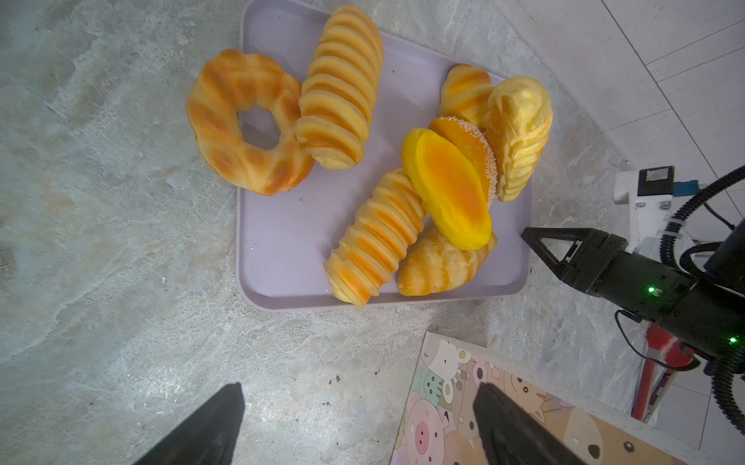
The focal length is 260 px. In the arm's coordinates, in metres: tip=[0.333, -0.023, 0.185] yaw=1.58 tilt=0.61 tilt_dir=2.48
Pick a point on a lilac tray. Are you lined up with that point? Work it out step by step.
Lilac tray: pixel (291, 226)
Going straight down, the gripper lands at: (286, 302)
Gap right in the image ≈ 0.005 m
Gap up in the image ≈ 0.069 m
Image right, in the arm's axes = (cos(yaw), sin(yaw)) = (cos(1.58), sin(1.58)) = (-0.009, 1.000)
Image up, in the arm's axes = (-sin(yaw), cos(yaw)) = (-1.000, -0.009)
Move = gap right × image right + gap up × image up = 0.005 × (-0.009, 1.000) + 0.069 × (-1.000, -0.009) = (-0.069, 0.004) m
Goal = tip + move = (0.333, -0.023) + (-0.069, 0.004) = (0.264, -0.019) m
Distance to move = √((-0.069)² + 0.004²) = 0.069 m
Lined up (within 0.02 m)? 0.069 ≥ 0.02, so no
